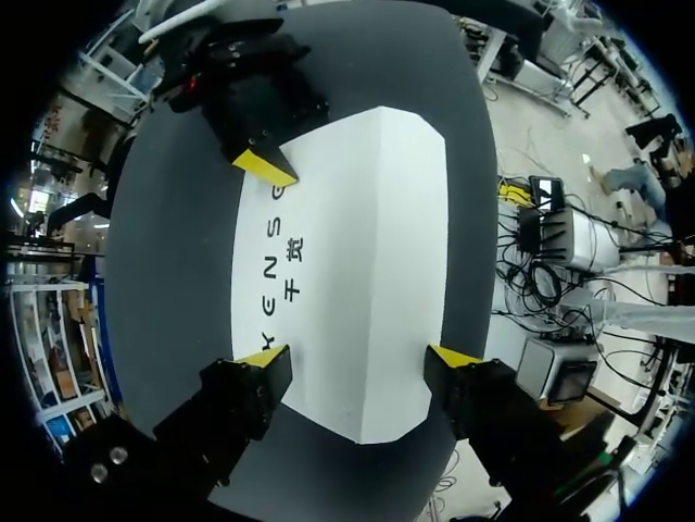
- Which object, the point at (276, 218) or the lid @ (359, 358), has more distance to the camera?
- The more distant is the point at (276, 218).
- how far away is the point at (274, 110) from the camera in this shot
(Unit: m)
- I'd estimate 0.22 m.
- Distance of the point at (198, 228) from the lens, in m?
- I'd say 0.23 m.
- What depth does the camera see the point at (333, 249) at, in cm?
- I'd say 11 cm.
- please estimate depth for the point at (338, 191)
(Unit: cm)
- 12 cm or so.
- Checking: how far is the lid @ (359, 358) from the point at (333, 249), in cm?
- It's about 5 cm.
